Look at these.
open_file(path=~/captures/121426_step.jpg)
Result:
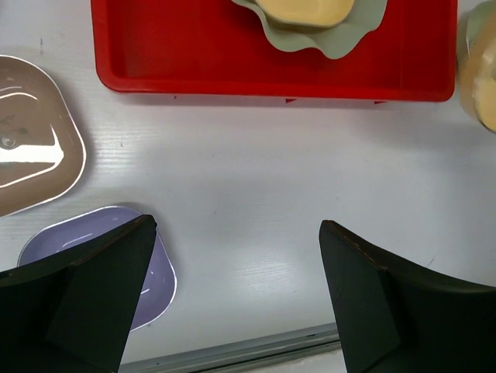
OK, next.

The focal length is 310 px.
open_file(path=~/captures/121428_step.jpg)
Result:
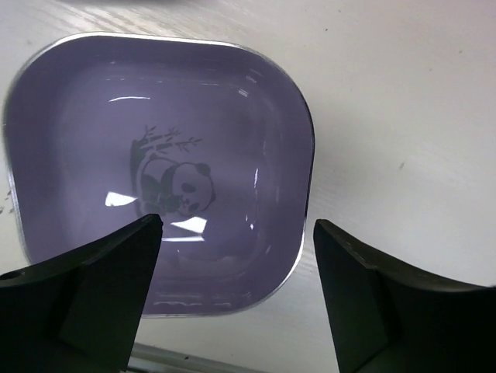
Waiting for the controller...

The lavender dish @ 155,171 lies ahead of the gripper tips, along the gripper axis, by 1.6 in.
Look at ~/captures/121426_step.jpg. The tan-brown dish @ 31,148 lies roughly 11.4 in from the fingertips.
